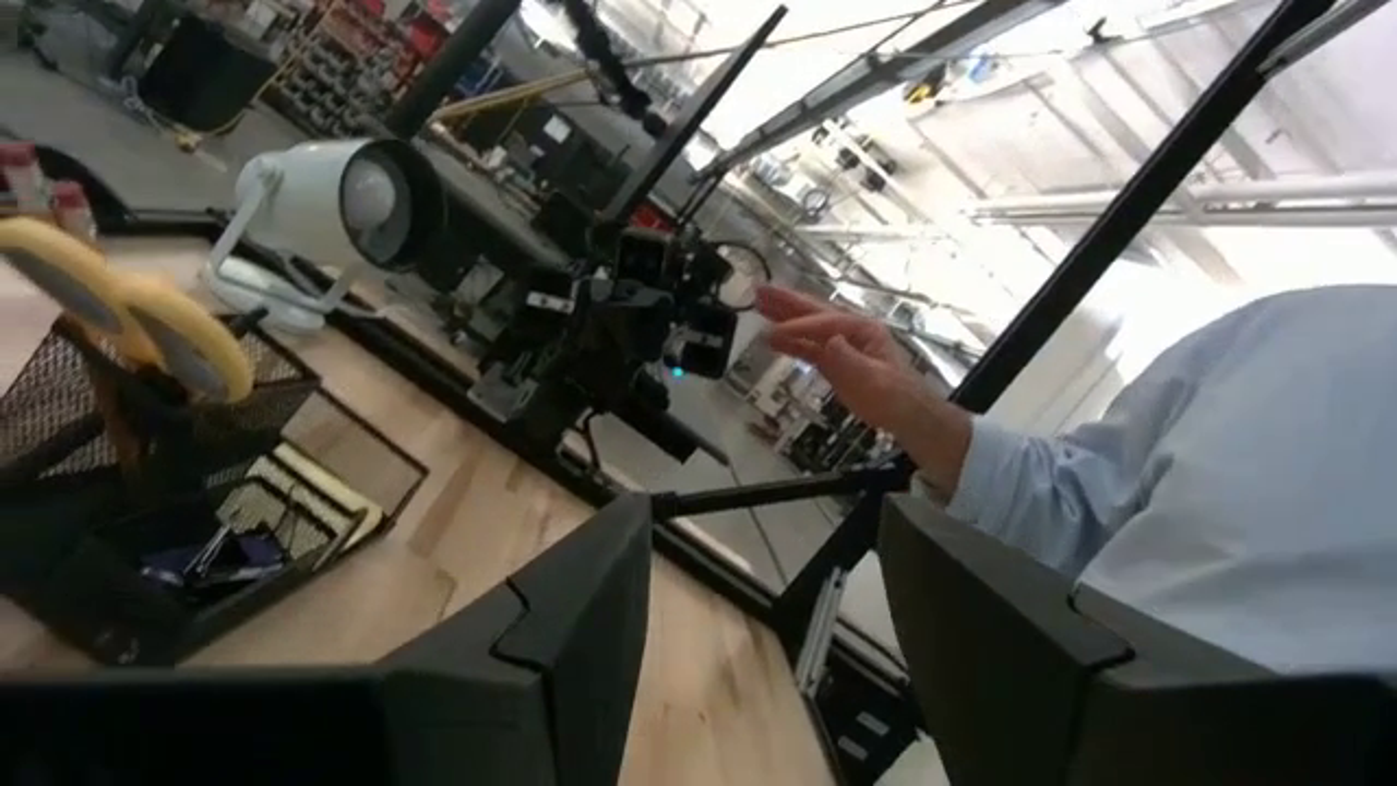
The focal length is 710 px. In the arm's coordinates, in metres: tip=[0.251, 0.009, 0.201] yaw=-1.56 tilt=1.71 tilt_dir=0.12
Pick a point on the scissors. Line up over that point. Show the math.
Scissors: at (127, 306)
Spot straight below the gripper: below the picture
Offset right in the picture ~ -0.167 m
Offset up in the picture ~ 0.115 m
Picture right, in the arm's axes = (cos(yaw), sin(yaw)) = (cos(-1.56), sin(-1.56)) = (0.011, -1.000)
Picture up, in the arm's axes = (-sin(yaw), cos(yaw)) = (1.000, 0.011)
Move = offset right * picture right + offset up * picture up = -0.167 * (0.011, -1.000) + 0.115 * (1.000, 0.011) = (0.113, 0.168) m
Target = tip + move = (0.251, 0.009) + (0.113, 0.168) = (0.364, 0.177) m
Distance to move = sqrt(0.113**2 + 0.168**2) = 0.202 m
Already lined up (within 0.02 m)? 0.202 >= 0.02, so no
